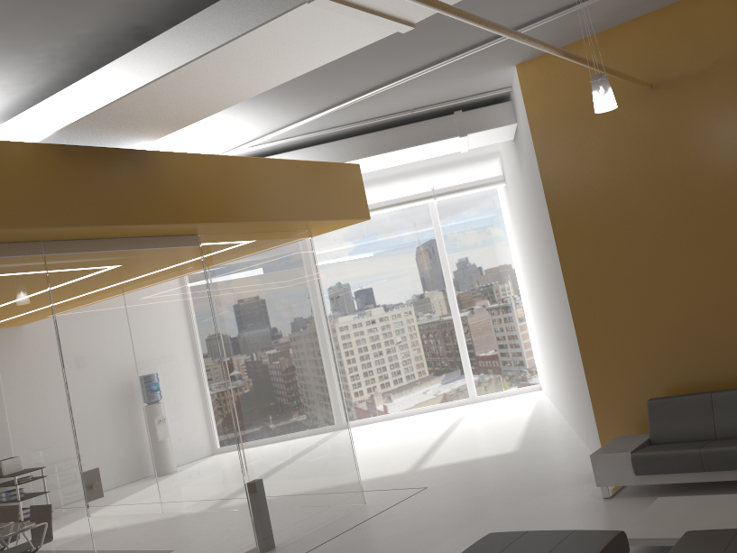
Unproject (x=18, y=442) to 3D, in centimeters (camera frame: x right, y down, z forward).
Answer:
(-273, 130, 637)

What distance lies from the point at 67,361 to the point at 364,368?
34.5 feet

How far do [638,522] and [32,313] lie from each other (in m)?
5.09

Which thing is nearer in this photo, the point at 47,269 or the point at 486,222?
the point at 47,269

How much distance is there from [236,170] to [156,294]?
1490 millimetres

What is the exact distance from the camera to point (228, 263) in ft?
27.8

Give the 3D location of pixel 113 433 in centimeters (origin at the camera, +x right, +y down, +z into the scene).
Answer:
(-221, 136, 703)

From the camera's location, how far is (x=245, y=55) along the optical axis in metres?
5.52

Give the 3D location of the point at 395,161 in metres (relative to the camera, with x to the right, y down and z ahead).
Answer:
(0.36, -1.55, 10.69)

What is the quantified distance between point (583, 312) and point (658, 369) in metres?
0.96

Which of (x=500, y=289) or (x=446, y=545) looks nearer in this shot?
(x=446, y=545)

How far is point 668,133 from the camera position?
7.81 m

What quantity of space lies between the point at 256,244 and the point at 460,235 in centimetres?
859

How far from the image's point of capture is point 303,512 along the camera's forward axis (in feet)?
28.2

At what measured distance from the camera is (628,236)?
8134 mm

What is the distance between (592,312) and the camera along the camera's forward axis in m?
8.43

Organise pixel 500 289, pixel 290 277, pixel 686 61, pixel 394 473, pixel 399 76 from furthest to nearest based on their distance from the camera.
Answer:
pixel 500 289 > pixel 394 473 > pixel 290 277 > pixel 399 76 > pixel 686 61

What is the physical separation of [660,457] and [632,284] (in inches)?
74.4

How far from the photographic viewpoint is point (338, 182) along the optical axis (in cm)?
940

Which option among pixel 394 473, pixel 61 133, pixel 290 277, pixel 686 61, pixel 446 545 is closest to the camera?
pixel 61 133

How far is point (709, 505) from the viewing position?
20.0 feet

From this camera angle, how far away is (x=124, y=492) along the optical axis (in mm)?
7012

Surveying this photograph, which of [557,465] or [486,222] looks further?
[486,222]
